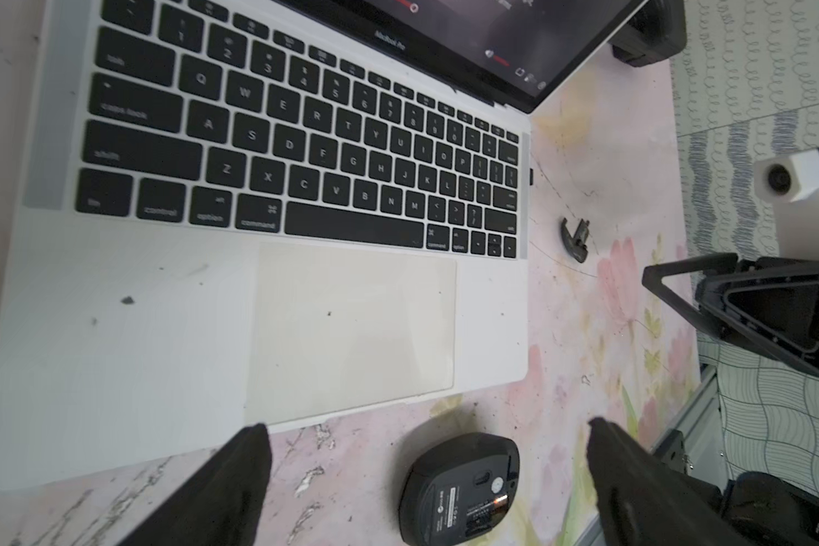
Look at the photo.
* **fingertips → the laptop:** 5 inches.
